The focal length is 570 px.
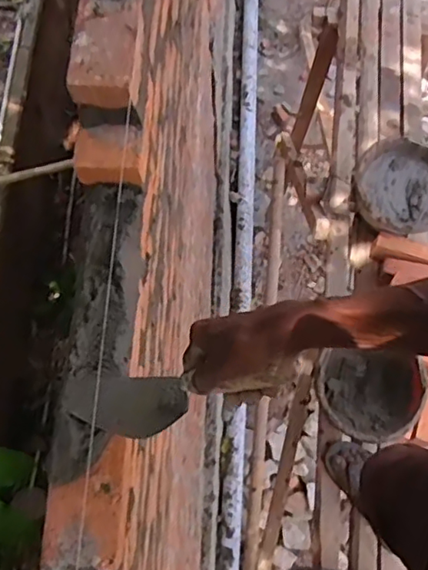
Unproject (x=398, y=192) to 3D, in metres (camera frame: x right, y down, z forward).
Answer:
(0.447, -0.224, 1.355)

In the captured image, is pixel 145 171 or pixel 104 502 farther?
pixel 145 171

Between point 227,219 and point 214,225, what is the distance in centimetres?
20.2

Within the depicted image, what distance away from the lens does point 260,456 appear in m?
2.57

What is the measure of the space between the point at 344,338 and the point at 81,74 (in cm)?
46.1

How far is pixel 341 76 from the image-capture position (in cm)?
163.2

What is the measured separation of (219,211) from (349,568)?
182.8 cm

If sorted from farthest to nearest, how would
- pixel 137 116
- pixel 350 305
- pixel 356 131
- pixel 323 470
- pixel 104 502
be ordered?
pixel 356 131 > pixel 323 470 > pixel 137 116 > pixel 104 502 > pixel 350 305

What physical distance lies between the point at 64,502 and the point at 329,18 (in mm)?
1547

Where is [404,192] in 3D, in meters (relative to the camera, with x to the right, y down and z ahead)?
(0.465, -0.227, 1.361)

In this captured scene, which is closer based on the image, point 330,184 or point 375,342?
point 375,342

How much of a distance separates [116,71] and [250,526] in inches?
87.70

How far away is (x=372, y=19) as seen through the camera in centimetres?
165.0

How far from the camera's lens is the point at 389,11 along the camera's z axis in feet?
5.37

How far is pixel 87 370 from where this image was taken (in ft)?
2.23

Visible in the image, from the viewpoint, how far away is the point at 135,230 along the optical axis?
0.74 m

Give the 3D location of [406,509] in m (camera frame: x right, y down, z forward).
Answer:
(0.246, 0.287, 0.703)

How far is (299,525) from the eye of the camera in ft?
8.36

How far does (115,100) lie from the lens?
27.84 inches

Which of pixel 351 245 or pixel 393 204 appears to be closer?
pixel 393 204

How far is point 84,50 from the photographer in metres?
0.71

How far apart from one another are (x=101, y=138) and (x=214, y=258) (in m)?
1.80

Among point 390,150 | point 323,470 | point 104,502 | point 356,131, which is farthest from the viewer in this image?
point 356,131
